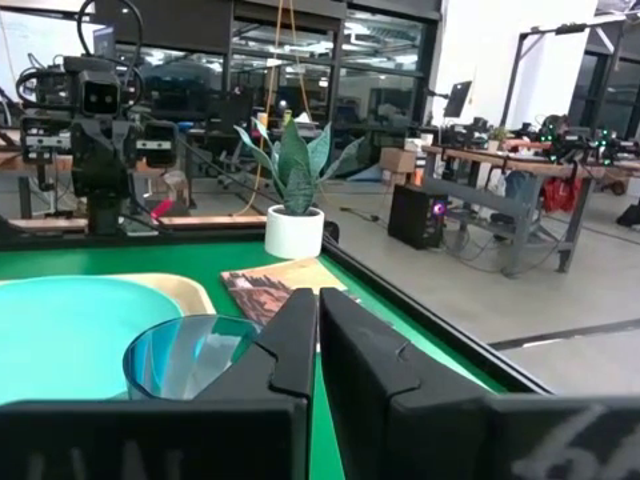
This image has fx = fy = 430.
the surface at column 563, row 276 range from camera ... 131.2 inches
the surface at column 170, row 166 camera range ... 22.3 inches
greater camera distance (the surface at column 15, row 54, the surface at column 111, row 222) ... The surface at column 15, row 54
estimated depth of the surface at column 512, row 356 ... 84.8 inches
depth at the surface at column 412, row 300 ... 22.6 inches
